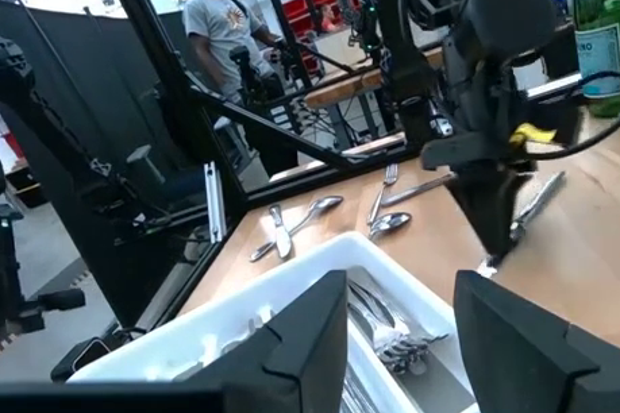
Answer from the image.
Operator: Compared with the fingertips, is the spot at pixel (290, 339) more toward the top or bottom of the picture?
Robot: Bottom
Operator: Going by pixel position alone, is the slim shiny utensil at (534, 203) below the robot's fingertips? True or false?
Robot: False
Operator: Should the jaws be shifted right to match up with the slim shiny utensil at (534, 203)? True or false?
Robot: True
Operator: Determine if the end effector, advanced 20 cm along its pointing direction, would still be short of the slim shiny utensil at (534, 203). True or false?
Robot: True
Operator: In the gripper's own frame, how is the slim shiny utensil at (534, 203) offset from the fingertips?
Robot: Right by 17.9 cm, then down by 9.7 cm, then forward by 36.3 cm
